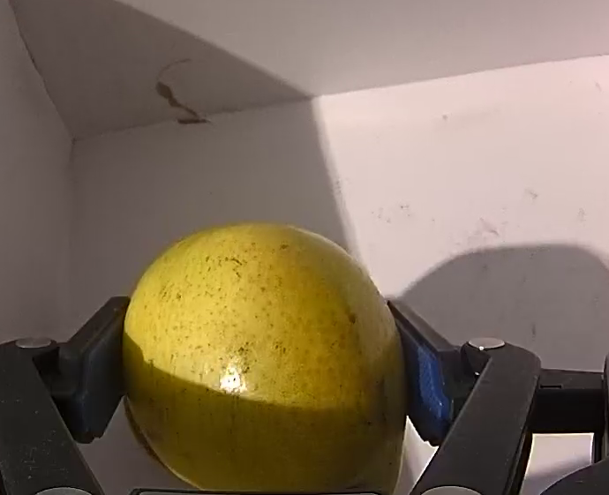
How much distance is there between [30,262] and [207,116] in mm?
109

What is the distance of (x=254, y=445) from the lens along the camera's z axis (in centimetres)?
10.5

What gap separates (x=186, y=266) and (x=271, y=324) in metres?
0.02

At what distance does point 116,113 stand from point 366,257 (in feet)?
0.40

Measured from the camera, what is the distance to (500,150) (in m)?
0.27

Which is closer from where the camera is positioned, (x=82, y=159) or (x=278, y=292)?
(x=278, y=292)

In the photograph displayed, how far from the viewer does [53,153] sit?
0.25m

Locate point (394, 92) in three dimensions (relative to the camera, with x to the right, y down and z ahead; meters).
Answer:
(0.040, -0.068, 0.284)

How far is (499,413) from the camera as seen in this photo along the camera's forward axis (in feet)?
0.28

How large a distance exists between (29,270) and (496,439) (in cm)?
17.3

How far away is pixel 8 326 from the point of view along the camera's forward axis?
182 mm

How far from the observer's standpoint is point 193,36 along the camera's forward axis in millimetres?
244

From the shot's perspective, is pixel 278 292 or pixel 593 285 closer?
pixel 278 292

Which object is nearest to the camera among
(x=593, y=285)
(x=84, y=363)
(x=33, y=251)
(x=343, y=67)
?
(x=84, y=363)

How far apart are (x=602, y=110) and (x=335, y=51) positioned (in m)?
0.13

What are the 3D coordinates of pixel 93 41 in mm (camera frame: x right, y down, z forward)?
(-81, -78, 235)

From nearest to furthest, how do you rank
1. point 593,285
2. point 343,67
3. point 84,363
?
point 84,363, point 593,285, point 343,67

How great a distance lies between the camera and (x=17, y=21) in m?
0.22

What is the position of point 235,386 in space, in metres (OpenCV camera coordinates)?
(-0.011, 0.022, 0.104)

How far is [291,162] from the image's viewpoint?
0.27 metres

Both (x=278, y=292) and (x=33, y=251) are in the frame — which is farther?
(x=33, y=251)

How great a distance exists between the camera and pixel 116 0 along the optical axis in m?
0.22

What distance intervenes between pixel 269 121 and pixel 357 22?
0.188ft
